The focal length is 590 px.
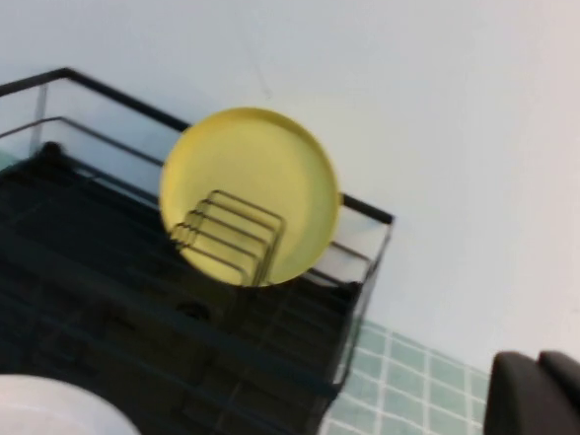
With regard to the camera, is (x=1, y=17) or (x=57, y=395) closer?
(x=57, y=395)

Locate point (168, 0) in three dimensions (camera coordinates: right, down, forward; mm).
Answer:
(-122, -217, 605)

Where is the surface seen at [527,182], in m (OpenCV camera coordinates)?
(0.236, -0.034, 0.597)

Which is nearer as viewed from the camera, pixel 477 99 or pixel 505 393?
pixel 505 393

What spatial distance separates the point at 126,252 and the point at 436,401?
354 mm

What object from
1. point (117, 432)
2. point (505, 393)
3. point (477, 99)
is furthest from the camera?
point (477, 99)

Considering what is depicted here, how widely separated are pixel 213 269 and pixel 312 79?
0.713 ft

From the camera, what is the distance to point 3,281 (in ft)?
1.695

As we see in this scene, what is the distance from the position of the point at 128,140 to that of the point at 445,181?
35.0cm

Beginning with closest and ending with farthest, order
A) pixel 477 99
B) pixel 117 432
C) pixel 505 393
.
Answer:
1. pixel 505 393
2. pixel 117 432
3. pixel 477 99

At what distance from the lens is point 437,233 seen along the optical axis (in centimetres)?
63.9

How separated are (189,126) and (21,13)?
0.702 ft

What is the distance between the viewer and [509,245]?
62.6 centimetres

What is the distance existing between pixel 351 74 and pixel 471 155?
14.4 cm

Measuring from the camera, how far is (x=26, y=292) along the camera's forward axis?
0.513 metres

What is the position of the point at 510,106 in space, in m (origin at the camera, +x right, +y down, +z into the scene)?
(0.210, -0.106, 0.574)

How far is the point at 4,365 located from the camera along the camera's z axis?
0.452 m

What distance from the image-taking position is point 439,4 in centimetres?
55.7

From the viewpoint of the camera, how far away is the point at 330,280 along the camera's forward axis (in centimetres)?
68.1

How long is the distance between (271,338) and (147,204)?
0.224m

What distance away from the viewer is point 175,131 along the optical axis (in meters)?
0.658

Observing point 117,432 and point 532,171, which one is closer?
point 117,432

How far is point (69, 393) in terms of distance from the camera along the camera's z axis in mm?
435
